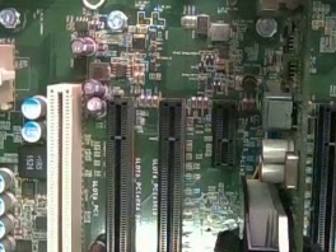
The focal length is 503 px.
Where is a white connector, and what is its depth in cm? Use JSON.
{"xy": [64, 176], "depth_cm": 18.8}
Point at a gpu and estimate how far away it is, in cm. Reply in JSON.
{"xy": [266, 232], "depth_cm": 13.3}
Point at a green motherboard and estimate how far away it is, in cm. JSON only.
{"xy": [191, 52], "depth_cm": 19.7}
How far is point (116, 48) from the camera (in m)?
0.196
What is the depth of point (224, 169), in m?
0.201
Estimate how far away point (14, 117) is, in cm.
19.7
